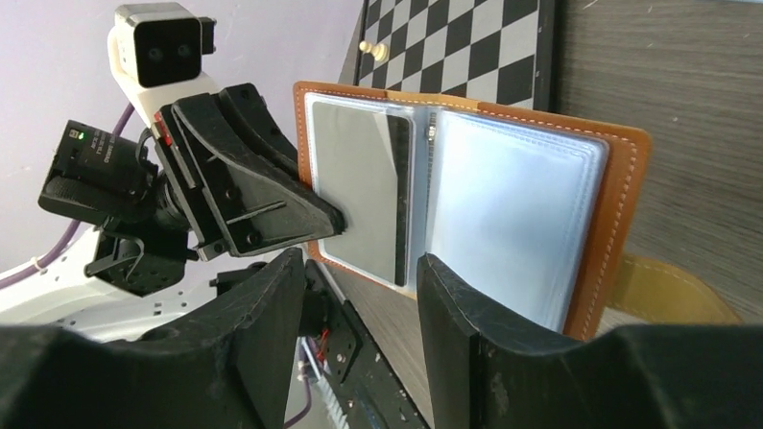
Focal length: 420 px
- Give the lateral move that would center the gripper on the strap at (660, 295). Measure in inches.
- The TCP must translate sideways to align with the strap at (660, 295), by 3.7 in right.
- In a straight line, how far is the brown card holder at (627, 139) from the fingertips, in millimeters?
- The straight-line distance between the gripper tips and the brown card holder at (627, 139) is 91 mm.
